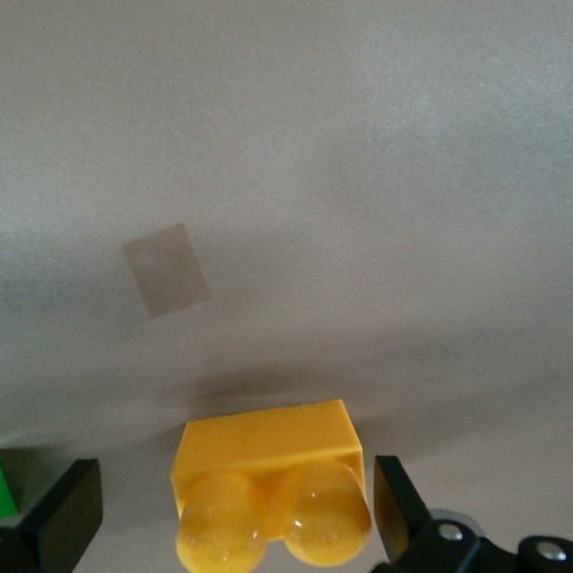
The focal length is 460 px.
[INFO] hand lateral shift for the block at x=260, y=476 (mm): 8 to the right
